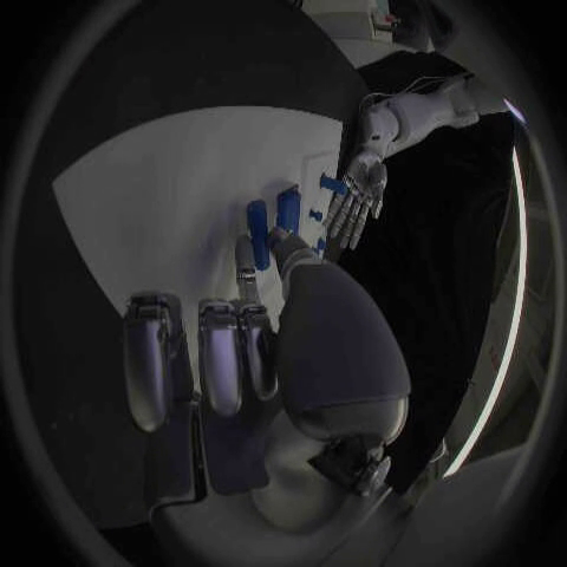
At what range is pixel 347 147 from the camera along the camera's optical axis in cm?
35.9

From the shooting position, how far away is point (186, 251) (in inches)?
4.75

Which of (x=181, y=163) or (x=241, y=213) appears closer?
(x=181, y=163)

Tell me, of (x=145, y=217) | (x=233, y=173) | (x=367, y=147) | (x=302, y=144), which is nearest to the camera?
(x=145, y=217)

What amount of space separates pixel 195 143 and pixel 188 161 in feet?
0.039

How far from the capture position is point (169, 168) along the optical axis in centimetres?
8.4

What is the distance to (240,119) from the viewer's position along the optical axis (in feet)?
0.366

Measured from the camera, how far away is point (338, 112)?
25.5 cm

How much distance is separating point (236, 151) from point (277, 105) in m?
0.072

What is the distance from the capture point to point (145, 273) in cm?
9.6

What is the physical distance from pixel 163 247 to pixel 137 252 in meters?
0.021

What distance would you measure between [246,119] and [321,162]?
195mm

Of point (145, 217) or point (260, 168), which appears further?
point (260, 168)

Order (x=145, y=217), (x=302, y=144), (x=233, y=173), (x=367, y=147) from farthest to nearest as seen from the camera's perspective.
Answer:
(x=367, y=147)
(x=302, y=144)
(x=233, y=173)
(x=145, y=217)

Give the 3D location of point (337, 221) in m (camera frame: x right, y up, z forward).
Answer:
(0.128, 0.109, 0.341)

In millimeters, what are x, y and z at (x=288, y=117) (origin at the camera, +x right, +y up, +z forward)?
(10, 159, 156)

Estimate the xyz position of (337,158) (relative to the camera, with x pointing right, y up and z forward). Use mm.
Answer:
(133, 233, 324)

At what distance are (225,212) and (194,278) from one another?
0.057 m

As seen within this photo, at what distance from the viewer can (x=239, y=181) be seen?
139 mm

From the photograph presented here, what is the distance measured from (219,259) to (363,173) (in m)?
0.345

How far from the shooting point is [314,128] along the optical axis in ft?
0.676

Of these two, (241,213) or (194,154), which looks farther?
(241,213)

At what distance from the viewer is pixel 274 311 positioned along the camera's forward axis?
30.9 cm
